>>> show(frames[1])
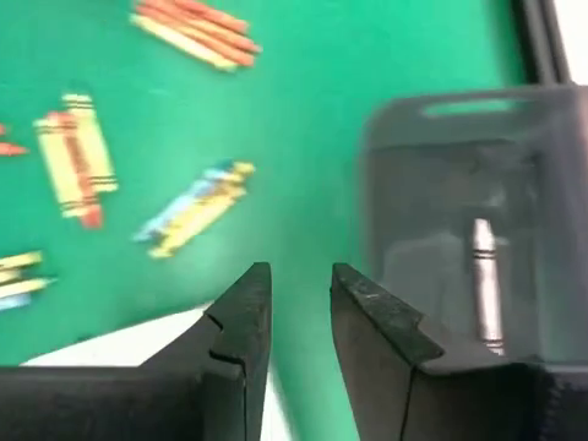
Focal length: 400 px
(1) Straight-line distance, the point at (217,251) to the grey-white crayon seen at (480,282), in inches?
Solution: About 7.4 inches
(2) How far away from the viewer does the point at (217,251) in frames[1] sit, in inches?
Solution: About 11.6 inches
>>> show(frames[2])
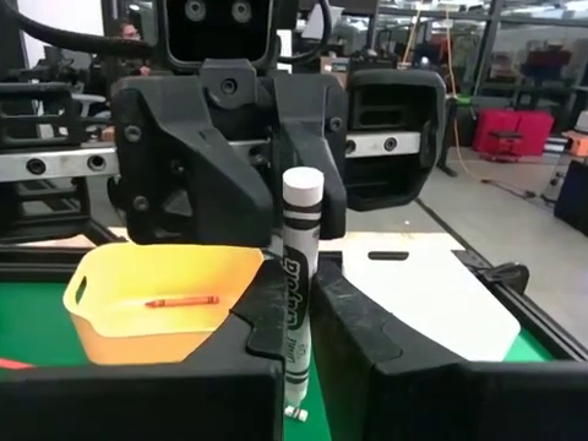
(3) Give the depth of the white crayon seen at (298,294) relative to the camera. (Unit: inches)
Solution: About 3.9 inches
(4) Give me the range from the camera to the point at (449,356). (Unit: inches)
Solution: About 2.4 inches
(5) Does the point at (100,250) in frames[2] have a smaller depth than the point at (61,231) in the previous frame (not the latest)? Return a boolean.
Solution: False
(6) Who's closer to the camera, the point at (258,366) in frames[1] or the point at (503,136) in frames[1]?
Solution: The point at (258,366) in frames[1]
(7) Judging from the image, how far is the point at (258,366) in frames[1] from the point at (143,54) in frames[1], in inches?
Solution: About 11.7 inches
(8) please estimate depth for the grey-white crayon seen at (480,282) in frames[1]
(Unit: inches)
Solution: About 11.2 inches
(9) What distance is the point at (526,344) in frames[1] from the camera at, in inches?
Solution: About 11.3 inches
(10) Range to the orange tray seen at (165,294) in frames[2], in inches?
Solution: About 19.8 inches
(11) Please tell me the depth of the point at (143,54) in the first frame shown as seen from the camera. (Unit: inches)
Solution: About 11.8 inches
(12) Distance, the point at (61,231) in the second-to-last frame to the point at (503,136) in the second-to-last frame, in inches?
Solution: About 12.9 inches
